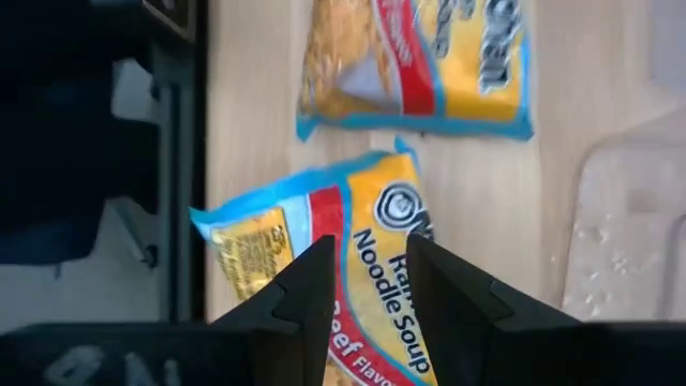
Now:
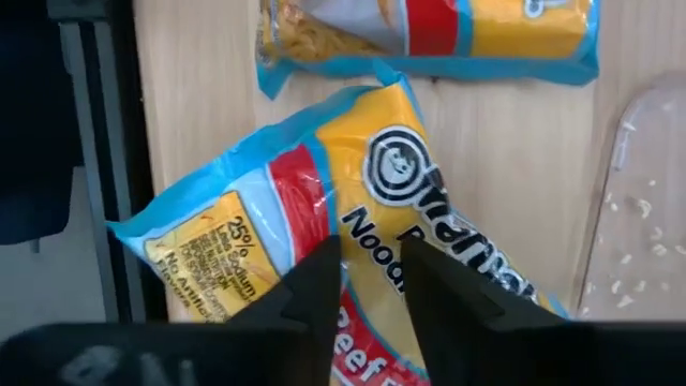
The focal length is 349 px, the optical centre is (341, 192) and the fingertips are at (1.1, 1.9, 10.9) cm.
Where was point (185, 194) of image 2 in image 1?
[247, 202]
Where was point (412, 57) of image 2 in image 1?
[405, 117]
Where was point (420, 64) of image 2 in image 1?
[411, 122]
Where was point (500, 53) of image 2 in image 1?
[464, 116]
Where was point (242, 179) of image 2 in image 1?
[288, 200]
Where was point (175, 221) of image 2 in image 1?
[235, 219]
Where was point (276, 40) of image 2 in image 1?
[312, 101]
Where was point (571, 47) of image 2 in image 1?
[512, 114]
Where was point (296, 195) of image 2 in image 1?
[323, 217]
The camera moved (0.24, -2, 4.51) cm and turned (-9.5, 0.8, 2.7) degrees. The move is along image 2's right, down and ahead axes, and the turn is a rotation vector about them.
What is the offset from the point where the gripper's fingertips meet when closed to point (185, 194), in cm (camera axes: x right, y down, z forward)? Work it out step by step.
Same point in image 1: (247, 202)
Lens distortion: small
With the camera's turn undone = (247, 202) rotated by (9.5, -0.8, -2.7) degrees = (240, 148)
Disparity in x = 240 − 185 = 55 px
Pixels from centre = 240 − 341 = -101 px
Depth = (focal length × move right − pixels from centre × move ahead) / disparity = (349 × 0.24 − (-101) × 4.51) / 55 = (83.76 − (-455.51)) / 55 = 539.27 / 55 = 9.8 cm
Right of the camera = (x − centre x) × depth / focal length = (185 − 341) × 9.8 / 349 = -4.4 cm
Down from the camera = (y − centre y) × depth / focal length = (194 − 192) × 9.8 / 349 = 0.1 cm
Offset = (right, down, depth) − fingertips = (-4.4, 0.1, 9.8) − (1.1, 1.9, 10.9) = (-5.5, -1.8, -1.1) cm
If I closed now, would that point be between the fingertips? no
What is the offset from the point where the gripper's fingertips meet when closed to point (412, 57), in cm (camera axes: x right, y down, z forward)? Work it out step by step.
Same point in image 1: (405, 117)
Lens distortion: small
With the camera's turn undone = (405, 117) rotated by (9.5, -0.8, -2.7) degrees = (398, 51)
Disparity in x = 398 − 412 = -14 px
Pixels from centre = 398 − 341 = 57 px
Depth = (focal length × move right − pixels from centre × move ahead) / disparity = (349 × 0.24 − 57 × 4.51) / (-14) = (83.76 − 257.07) / (-14) = -173.31 / (-14) = 12.4 cm
Right of the camera = (x − centre x) × depth / focal length = (412 − 341) × 12.4 / 349 = 2.5 cm
Down from the camera = (y − centre y) × depth / focal length = (57 − 192) × 12.4 / 349 = -4.8 cm
Offset = (right, down, depth) − fingertips = (2.5, -4.8, 12.4) − (1.1, 1.9, 10.9) = (1.4, -6.7, 1.5) cm
If I closed now, would that point be between the fingertips? no
